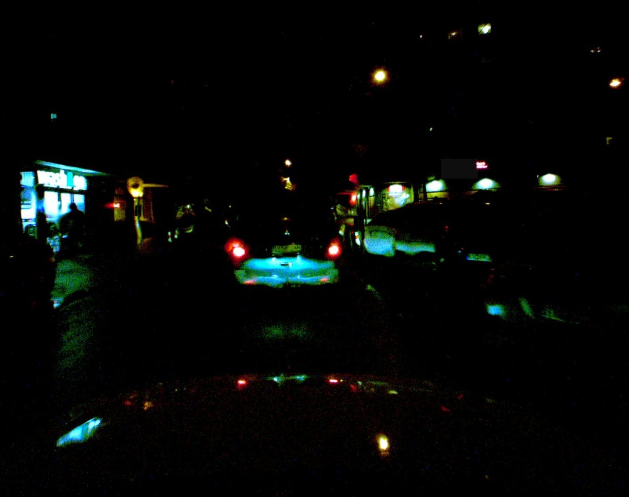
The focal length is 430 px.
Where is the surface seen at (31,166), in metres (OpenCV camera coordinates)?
(-8.55, -2.40, 12.20)

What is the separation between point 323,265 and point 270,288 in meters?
0.96

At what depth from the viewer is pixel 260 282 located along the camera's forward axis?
701 cm

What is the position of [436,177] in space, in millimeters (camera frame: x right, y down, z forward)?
(10835, -6261, 38821)

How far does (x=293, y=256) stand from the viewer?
7055 millimetres

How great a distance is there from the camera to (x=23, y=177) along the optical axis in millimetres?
12259

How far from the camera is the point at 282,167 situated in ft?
22.5

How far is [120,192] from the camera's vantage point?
19.3 metres

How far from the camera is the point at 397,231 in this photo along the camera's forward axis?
9.43m

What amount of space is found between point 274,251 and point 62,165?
930cm

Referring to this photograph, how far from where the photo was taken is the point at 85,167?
45.3 ft

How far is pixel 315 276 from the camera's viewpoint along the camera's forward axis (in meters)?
7.03

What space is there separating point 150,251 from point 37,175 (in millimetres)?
5372

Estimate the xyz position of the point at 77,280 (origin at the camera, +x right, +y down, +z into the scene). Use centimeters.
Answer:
(-548, 74, 965)

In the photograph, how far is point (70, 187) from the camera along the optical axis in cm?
1505
